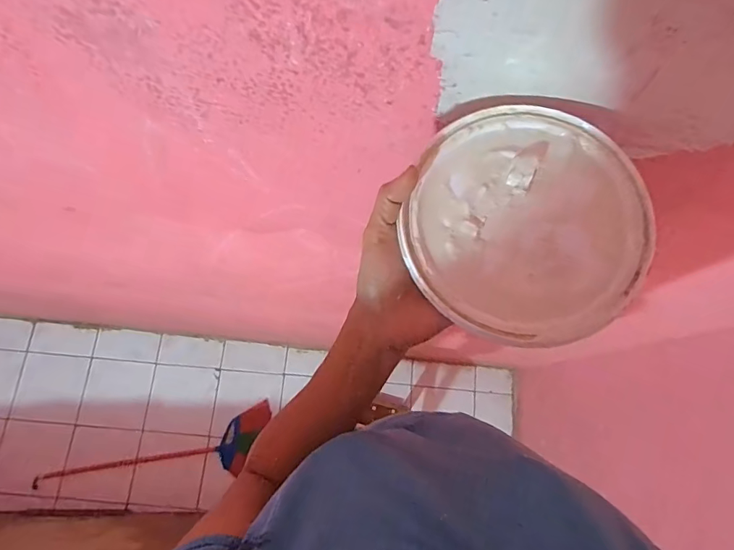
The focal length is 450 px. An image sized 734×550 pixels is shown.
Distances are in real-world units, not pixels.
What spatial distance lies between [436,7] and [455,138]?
9.0 cm

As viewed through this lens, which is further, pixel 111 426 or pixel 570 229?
pixel 111 426

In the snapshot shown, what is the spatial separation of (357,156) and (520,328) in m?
0.256

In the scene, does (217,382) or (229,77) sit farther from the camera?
(217,382)

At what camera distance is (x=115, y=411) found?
2227mm

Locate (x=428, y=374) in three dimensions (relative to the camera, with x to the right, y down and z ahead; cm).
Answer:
(31.5, 50.6, 226.8)

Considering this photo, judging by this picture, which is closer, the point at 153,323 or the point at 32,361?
the point at 153,323

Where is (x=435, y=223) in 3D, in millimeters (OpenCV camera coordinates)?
(51, -38, 331)

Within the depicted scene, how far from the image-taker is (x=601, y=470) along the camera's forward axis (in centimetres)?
150.0

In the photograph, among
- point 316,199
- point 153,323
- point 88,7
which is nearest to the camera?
point 88,7

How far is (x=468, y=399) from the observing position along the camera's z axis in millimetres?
2255

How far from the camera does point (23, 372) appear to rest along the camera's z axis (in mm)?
2216

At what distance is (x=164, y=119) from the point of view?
0.445 metres

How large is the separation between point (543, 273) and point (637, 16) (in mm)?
169

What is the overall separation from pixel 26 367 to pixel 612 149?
8.933 ft

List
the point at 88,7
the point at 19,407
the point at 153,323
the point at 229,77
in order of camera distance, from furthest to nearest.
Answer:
the point at 19,407 → the point at 153,323 → the point at 229,77 → the point at 88,7

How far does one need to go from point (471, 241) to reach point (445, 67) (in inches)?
5.24

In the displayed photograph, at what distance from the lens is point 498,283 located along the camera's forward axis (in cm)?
31.8

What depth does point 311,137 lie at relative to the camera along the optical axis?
1.467 feet

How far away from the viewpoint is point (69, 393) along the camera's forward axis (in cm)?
223.9

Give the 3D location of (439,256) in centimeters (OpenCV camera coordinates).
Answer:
(5.2, -1.3, 32.1)

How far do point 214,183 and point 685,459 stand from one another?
135.9cm

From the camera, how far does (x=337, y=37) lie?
12.50 inches
